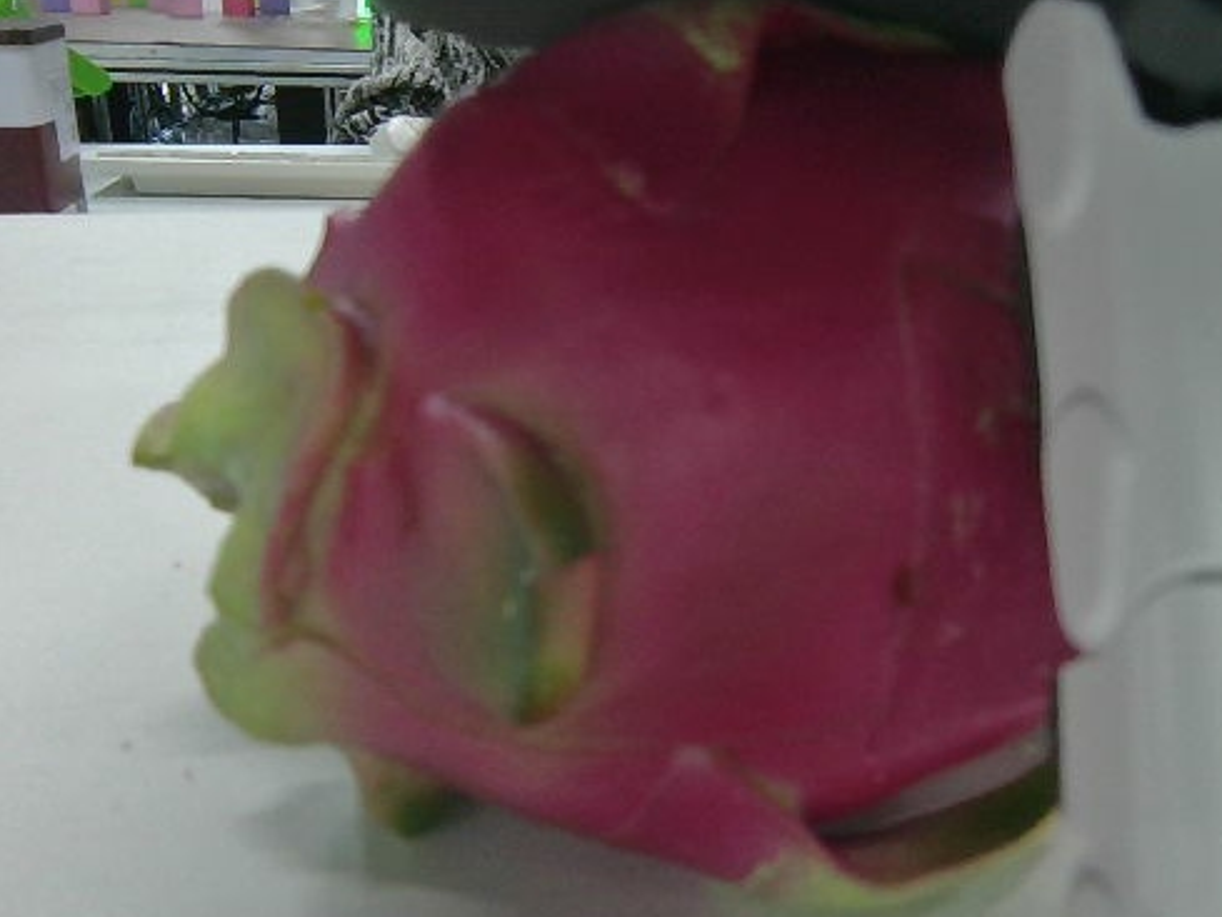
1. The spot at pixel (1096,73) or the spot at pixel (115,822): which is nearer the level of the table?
spot at pixel (115,822)
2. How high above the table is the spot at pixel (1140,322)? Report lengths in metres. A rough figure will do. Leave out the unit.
0.08
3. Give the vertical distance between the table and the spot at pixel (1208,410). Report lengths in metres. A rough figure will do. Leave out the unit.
0.08
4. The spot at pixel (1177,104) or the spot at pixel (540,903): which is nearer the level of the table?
spot at pixel (540,903)
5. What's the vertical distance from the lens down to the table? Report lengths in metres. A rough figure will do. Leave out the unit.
0.10
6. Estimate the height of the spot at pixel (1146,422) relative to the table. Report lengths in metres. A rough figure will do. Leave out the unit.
0.08
